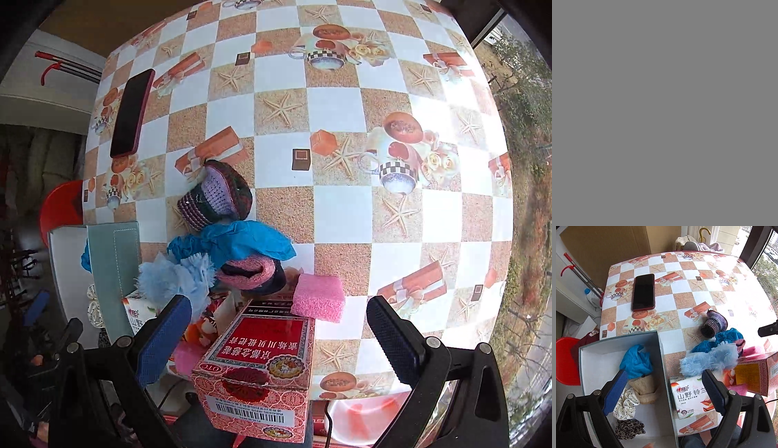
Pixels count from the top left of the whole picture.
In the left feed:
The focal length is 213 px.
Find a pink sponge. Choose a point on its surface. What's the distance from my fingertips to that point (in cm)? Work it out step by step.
Where the fingertips would meet: pixel (280, 293), depth ~ 12.9 cm
Pink sponge: pixel (319, 298), depth ~ 17.3 cm
Ahead = object depth - fingertip depth = 17.3 - 12.9 = 4.4 cm
Right of the fingertips ~ 3.4 cm
Down from the fingertips ~ 1.7 cm
Straight-line distance = sqrt(ahead**2 + right**2 + down**2) = sqrt(4.4**2 + 3.4**2 + 1.7**2) = 5.8 cm
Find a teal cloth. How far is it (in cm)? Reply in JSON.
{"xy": [241, 241], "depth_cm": 18.4}
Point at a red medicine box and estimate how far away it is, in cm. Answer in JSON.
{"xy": [262, 365], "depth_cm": 12.0}
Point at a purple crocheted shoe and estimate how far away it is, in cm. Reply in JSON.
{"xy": [218, 198], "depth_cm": 20.4}
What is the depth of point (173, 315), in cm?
8.7
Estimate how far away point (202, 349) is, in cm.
19.9
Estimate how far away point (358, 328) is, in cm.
23.7
